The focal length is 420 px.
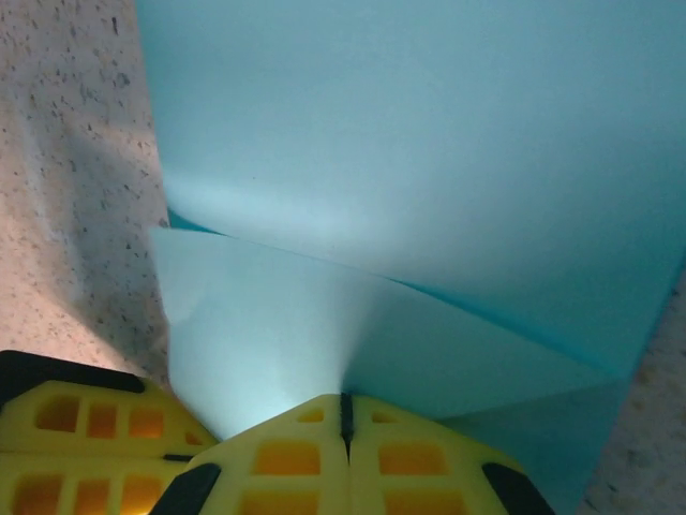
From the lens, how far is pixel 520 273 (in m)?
0.063

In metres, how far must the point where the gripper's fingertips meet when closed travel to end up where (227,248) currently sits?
0.048

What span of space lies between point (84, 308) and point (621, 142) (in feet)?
0.589

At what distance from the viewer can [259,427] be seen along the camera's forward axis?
0.246ft

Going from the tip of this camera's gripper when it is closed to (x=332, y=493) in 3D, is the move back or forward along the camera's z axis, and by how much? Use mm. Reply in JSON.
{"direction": "back", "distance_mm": 37}

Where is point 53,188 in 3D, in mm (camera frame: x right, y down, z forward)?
(-102, -26, 145)

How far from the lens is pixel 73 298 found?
0.166 m

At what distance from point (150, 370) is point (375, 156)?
120 mm

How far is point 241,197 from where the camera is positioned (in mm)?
92

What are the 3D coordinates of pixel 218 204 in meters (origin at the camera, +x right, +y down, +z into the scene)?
(-0.029, -0.013, 0.097)

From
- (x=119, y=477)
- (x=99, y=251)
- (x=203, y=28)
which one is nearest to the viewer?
(x=203, y=28)

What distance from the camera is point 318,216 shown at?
0.082 meters

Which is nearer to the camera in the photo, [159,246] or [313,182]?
[313,182]

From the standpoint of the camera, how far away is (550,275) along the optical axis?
6.1 cm

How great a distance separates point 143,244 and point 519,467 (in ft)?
0.361

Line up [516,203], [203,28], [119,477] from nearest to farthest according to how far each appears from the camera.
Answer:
1. [516,203]
2. [203,28]
3. [119,477]

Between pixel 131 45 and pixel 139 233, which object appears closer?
pixel 131 45

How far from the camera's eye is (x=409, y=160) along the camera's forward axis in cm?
6.7

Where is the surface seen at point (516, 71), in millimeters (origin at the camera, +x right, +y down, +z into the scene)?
(23, -25, 55)

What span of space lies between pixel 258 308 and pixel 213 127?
42 mm

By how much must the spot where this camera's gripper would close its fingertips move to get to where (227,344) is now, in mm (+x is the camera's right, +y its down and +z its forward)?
(-33, -12, 20)

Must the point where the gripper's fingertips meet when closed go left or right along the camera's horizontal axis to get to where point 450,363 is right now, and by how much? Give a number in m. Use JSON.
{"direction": "right", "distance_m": 0.018}

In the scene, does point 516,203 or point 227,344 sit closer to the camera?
point 516,203

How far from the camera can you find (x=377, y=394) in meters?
0.088

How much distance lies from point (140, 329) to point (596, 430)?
0.132 m

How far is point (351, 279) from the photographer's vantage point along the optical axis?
8.2 cm
